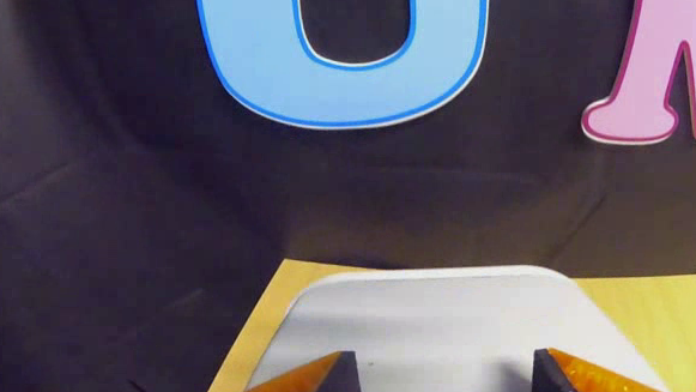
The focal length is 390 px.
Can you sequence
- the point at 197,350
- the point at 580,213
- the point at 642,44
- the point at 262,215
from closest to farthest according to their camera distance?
the point at 642,44
the point at 580,213
the point at 262,215
the point at 197,350

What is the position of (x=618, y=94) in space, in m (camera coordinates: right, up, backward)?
(0.267, 0.121, -0.303)

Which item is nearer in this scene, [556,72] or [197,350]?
[556,72]

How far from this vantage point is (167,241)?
0.64m

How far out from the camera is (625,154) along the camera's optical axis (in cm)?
35.0

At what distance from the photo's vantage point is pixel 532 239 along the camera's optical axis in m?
0.48

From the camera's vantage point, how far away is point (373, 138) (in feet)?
1.38

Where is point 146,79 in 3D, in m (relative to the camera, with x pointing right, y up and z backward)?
(-0.269, 0.162, -0.427)

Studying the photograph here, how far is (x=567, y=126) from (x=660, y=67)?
0.13 metres

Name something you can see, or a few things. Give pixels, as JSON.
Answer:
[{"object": "pale lid", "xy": [443, 326]}]

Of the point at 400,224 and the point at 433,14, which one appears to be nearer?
the point at 433,14

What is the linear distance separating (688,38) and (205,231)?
0.72 m

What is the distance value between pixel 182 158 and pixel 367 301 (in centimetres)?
37.1

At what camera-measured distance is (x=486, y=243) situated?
50.6cm

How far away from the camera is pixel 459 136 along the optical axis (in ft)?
1.29

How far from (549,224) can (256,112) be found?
0.40 m

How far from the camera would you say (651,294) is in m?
0.49

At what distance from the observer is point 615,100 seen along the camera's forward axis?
30.9 centimetres
